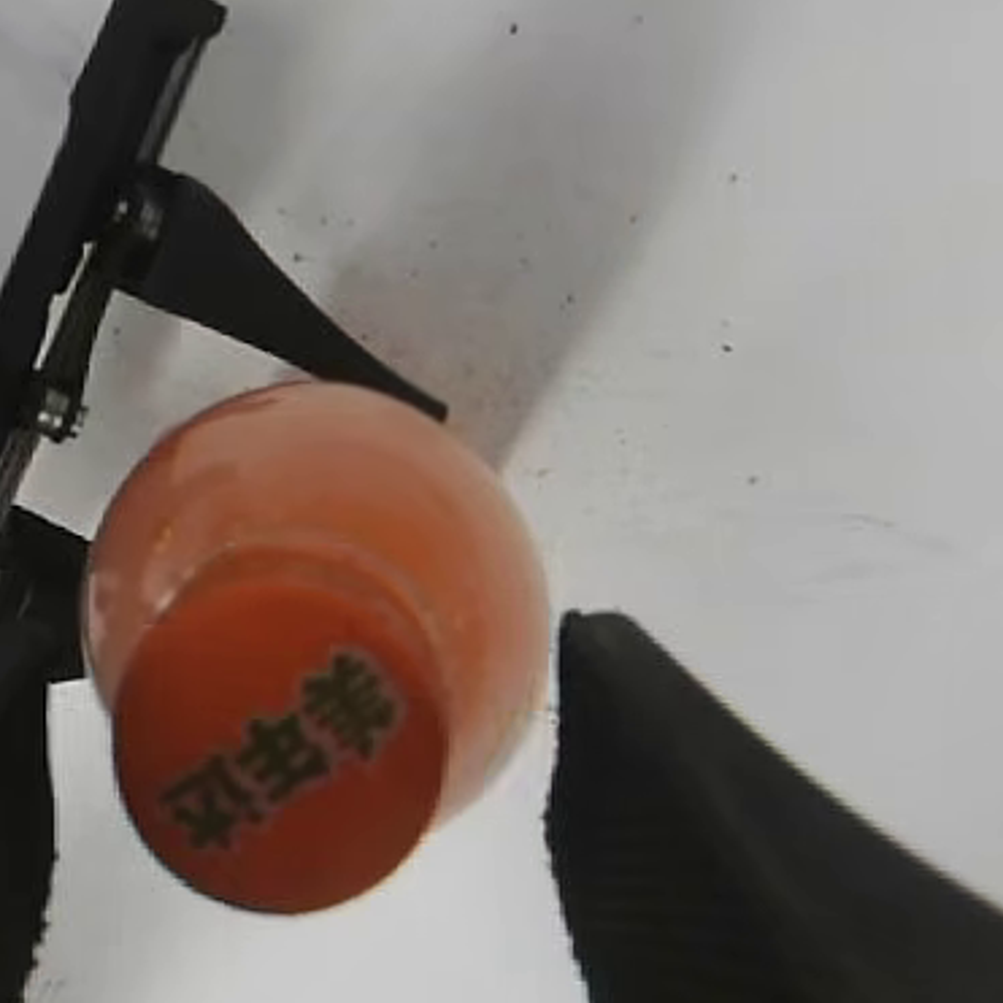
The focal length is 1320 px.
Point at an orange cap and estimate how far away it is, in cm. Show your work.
Location: (277, 709)
Endpoints: (281, 550), (281, 909)
Span in the image = 909 - 550 = 359 px
Physical span ≈ 3.1 cm
Depth = focal length · physical span / span in the image = 1320 · 3.1 / 359 = 11.4 cm
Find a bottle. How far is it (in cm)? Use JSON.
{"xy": [320, 617], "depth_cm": 11.4}
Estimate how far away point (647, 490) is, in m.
0.34
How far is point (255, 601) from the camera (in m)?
0.12
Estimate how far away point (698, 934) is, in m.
0.08
